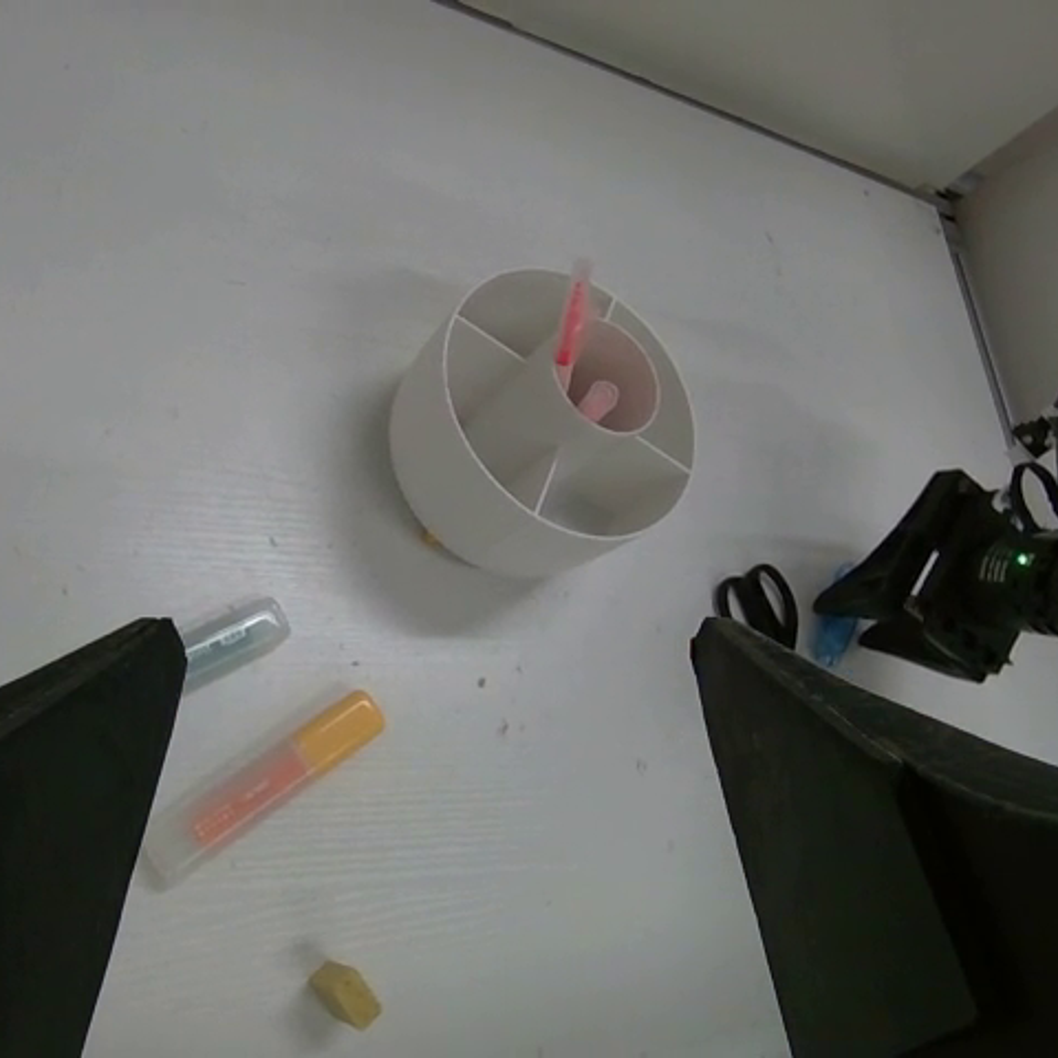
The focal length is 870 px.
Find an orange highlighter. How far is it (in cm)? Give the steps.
Location: (223, 805)
Endpoints: (151, 859), (372, 698)
Size in pixels = √((372 - 151)² + (859 - 698)²) = 273 px
Real size ≈ 11.6 cm
Depth = focal length × real size / size in pixels = 870 × 11.6 / 273 = 37.0 cm
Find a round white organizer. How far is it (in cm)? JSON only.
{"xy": [532, 490], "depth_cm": 40.6}
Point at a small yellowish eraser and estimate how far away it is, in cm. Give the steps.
Location: (336, 981)
Endpoints: (319, 967), (371, 1019)
Size in pixels = √((371 - 319)² + (1019 - 967)²) = 74 px
Real size ≈ 3.2 cm
Depth = focal length × real size / size in pixels = 870 × 3.2 / 74 = 37.6 cm
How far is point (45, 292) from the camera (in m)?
0.414
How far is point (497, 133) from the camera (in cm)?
59.7
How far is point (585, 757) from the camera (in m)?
0.473
